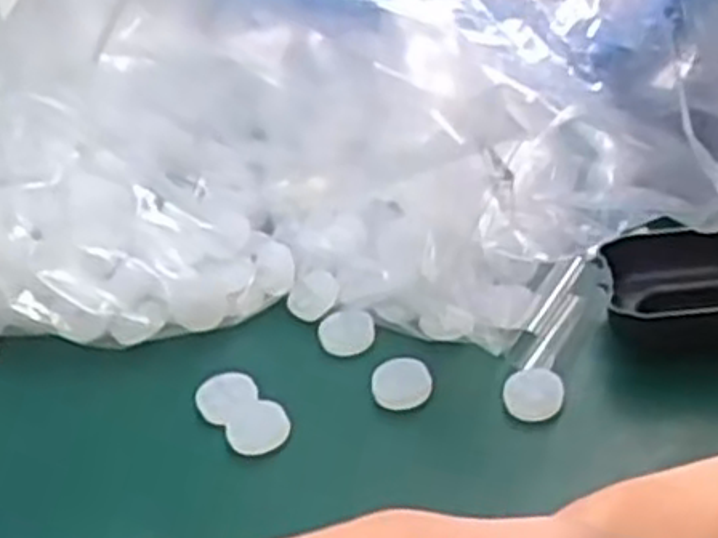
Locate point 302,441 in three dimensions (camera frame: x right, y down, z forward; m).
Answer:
(-0.019, 0.061, 0.363)

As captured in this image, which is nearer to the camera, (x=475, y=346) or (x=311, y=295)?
(x=475, y=346)

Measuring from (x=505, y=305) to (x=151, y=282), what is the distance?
5.49 inches

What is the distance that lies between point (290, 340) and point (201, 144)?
0.145 m

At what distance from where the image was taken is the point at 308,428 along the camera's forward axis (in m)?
0.366

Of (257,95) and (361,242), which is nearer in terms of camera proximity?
(361,242)

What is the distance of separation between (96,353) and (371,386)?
0.379ft

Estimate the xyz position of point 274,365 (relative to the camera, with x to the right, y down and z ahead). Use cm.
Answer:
(-3.0, 3.6, 38.8)

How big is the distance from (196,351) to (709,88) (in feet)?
0.698

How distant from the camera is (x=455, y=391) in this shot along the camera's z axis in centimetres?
37.0

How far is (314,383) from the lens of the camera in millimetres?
380

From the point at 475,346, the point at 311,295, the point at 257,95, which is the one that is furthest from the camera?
the point at 257,95

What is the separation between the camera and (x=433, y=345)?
1.269 ft

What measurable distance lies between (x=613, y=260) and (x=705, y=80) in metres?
0.084

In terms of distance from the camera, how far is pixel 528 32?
0.308 metres

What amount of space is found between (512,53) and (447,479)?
14.3cm

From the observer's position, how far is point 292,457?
0.360 meters

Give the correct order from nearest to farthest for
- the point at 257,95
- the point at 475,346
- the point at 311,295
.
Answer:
the point at 475,346 → the point at 311,295 → the point at 257,95

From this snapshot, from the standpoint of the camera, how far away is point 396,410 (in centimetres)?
36.6

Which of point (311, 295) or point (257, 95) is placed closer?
point (311, 295)

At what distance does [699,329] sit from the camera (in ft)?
1.139

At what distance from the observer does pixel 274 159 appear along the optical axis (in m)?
0.528

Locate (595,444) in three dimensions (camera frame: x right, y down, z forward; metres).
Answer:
(0.082, 0.061, 0.345)
